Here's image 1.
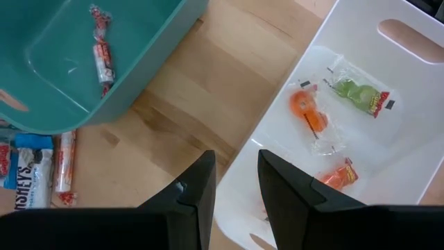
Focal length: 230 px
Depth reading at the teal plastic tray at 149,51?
The teal plastic tray at 149,51 sits about 151 millimetres away.

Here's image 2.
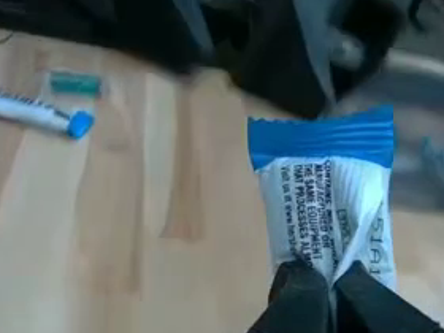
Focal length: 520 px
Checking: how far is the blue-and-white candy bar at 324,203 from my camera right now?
The camera is 103 millimetres from the blue-and-white candy bar at 324,203.

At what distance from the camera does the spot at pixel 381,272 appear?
103 millimetres from the camera.

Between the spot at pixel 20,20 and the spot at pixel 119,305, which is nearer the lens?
It's the spot at pixel 119,305.

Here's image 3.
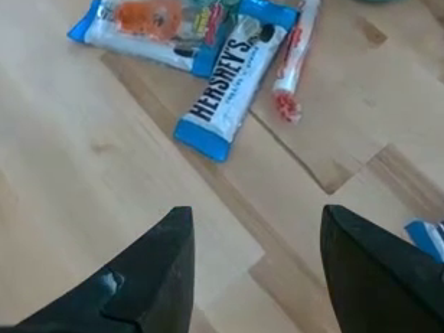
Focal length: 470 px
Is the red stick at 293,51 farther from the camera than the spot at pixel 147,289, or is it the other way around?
It's the red stick at 293,51.

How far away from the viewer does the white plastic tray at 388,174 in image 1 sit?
Its depth is about 195 millimetres.

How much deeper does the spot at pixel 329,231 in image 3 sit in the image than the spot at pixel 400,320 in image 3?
My estimate is 30 millimetres.

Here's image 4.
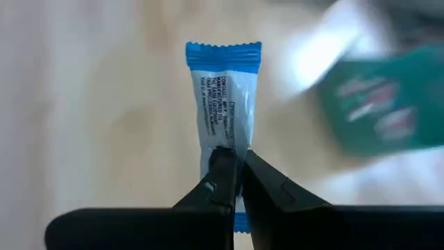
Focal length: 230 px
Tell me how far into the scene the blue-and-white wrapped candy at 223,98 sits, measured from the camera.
About 93 millimetres from the camera.

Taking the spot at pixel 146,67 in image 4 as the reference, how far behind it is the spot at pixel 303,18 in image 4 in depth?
Close to 108 millimetres.

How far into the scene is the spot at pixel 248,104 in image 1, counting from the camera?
Its depth is about 225 millimetres.

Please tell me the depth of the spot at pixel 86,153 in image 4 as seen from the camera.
I'd estimate 193 millimetres.

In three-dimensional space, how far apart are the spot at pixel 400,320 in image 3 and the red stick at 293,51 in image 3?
My estimate is 202 millimetres.

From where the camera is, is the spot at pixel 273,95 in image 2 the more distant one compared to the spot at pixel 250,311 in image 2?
nope

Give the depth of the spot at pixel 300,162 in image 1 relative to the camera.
Looks like 217 millimetres.

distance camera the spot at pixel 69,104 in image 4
Roughly 203 millimetres from the viewpoint.

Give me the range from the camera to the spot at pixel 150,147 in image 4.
Approximately 211 millimetres.

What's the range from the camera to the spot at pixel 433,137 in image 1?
Roughly 181 millimetres from the viewpoint.

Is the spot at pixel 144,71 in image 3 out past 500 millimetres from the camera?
nope

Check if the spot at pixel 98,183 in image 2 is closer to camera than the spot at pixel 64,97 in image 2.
yep

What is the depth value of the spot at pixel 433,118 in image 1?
Roughly 185 millimetres from the viewpoint.

